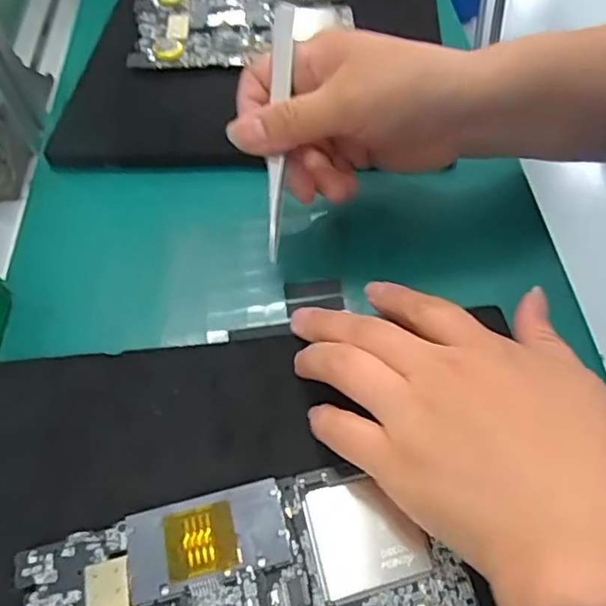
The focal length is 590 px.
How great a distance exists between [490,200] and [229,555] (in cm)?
24.9

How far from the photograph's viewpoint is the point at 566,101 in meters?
0.286

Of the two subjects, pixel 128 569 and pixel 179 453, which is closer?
pixel 128 569

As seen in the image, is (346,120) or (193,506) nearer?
(193,506)

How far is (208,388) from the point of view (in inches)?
10.74

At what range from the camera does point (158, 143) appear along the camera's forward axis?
1.245ft

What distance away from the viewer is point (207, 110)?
39.7cm

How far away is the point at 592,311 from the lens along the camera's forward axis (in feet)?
3.834

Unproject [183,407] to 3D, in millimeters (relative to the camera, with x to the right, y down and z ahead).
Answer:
(-52, 46, 267)

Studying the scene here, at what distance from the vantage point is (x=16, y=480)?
24.4 centimetres

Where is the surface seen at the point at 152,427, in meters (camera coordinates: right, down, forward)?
(-0.063, 0.053, 0.261)

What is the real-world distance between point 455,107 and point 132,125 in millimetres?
210

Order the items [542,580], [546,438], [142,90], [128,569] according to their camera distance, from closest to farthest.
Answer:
[542,580]
[546,438]
[128,569]
[142,90]

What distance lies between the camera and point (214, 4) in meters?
0.456

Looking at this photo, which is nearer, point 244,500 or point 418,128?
point 244,500

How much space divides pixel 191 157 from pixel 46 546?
0.765 feet

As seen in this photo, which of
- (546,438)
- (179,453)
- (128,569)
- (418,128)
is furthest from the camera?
(418,128)

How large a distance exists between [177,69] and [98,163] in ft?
0.293

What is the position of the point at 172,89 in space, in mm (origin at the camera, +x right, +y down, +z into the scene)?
(-84, -141, 409)

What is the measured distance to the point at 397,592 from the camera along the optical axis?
0.213 meters

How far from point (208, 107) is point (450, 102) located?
183mm

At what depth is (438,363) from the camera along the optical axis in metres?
0.219

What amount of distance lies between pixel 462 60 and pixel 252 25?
202 millimetres
